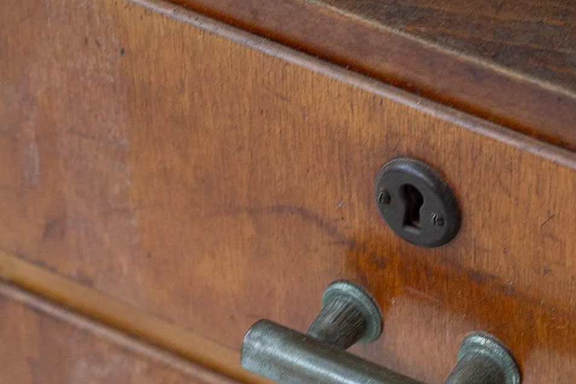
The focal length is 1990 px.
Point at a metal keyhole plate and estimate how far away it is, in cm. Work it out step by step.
Pixel: (416, 202)
Opposite edges: (384, 164), (449, 240)
Size in the image = √((449 − 384)² + (240 − 164)²) = 100 px
True size ≈ 3.1 cm
Depth = focal length × true size / size in the image = 1990 × 3.1 / 100 = 61.7 cm
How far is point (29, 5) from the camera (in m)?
0.65
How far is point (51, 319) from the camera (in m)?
0.76
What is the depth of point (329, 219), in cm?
63.9
